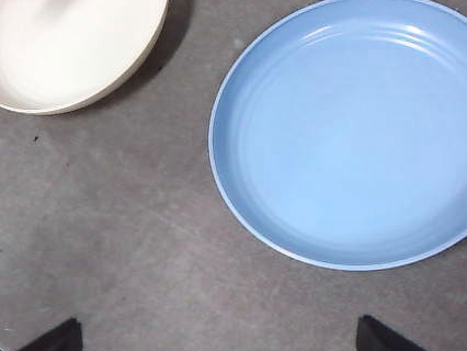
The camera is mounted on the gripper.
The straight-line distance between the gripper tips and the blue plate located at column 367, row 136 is 25.6cm.
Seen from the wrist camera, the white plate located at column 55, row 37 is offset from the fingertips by 14.6cm to the left.
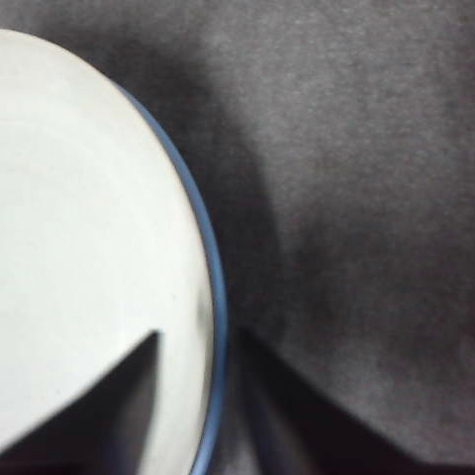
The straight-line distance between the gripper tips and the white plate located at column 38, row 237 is 8.3cm.
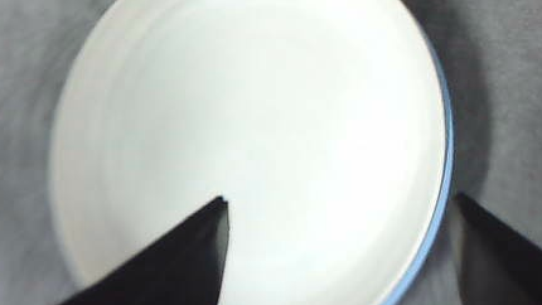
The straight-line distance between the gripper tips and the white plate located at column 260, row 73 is 18.0cm.
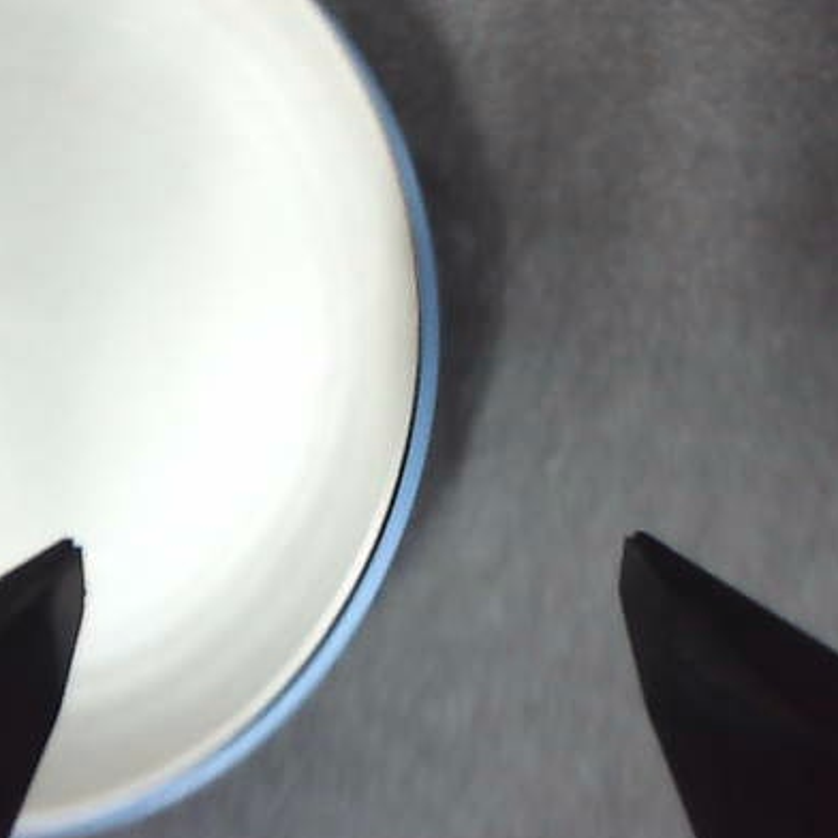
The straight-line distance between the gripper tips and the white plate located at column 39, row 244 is 14.0cm.
